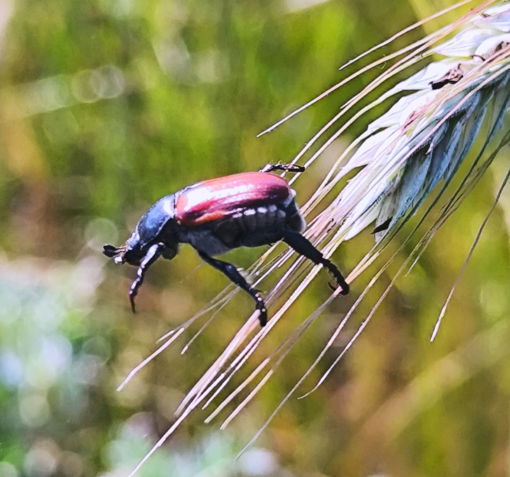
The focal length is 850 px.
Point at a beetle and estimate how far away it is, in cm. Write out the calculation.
Location: (221, 227)
Endpoints: (102, 248), (301, 215)
Span in pixels = sqrt((301 - 102)**2 + (248 - 215)**2) = 202 px
Real span ~ 1.3 cm
Distance = focal length * real span / span in pixels = 850 * 1.3 / 202 = 5.5 cm
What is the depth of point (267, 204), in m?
0.054
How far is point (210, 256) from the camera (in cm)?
5.5
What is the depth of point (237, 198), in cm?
5.5
